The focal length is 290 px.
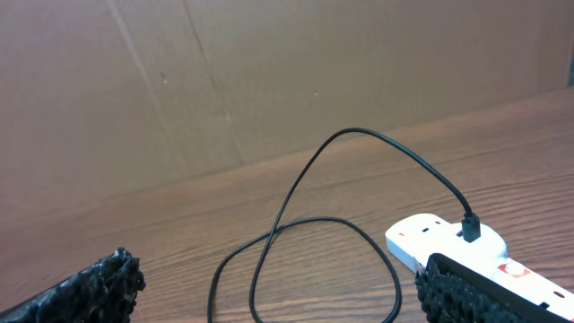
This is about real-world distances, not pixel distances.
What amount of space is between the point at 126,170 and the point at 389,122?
0.610 m

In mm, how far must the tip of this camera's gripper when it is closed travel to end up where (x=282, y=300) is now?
243

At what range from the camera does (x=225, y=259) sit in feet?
1.274

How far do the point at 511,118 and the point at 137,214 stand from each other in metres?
0.727

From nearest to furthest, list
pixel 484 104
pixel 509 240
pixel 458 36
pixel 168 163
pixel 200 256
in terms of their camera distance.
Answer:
1. pixel 509 240
2. pixel 200 256
3. pixel 458 36
4. pixel 484 104
5. pixel 168 163

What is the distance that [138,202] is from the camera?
64.1cm

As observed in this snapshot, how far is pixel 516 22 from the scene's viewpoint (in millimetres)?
514

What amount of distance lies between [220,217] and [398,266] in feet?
0.962

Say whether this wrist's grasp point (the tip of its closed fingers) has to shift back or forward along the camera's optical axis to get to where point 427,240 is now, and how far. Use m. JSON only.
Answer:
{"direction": "forward", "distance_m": 0.195}

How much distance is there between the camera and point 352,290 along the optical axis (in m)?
0.295

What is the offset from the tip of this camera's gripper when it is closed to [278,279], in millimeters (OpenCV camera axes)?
(-7, 103, 241)

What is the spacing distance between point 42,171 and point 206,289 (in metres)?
0.620

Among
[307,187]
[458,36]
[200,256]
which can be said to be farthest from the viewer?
[458,36]

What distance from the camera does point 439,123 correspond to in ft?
1.861

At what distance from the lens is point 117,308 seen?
8.2cm

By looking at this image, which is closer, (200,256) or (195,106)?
(200,256)

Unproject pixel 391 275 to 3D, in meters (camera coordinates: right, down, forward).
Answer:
(0.110, 0.119, 0.297)

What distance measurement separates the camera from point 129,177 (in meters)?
0.695

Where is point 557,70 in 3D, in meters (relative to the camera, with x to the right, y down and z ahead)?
(0.514, -0.169, 0.544)

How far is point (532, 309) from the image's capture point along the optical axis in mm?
60

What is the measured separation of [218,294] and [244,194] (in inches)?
8.66

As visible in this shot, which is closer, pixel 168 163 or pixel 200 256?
pixel 200 256

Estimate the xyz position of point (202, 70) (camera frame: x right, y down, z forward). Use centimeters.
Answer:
(-16.5, -18.0, 58.2)

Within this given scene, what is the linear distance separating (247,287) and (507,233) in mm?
287

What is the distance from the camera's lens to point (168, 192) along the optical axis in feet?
2.117

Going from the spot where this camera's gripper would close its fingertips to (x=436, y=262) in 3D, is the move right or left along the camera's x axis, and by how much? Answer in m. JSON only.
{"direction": "right", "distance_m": 0.047}

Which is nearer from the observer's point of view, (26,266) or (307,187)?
(307,187)
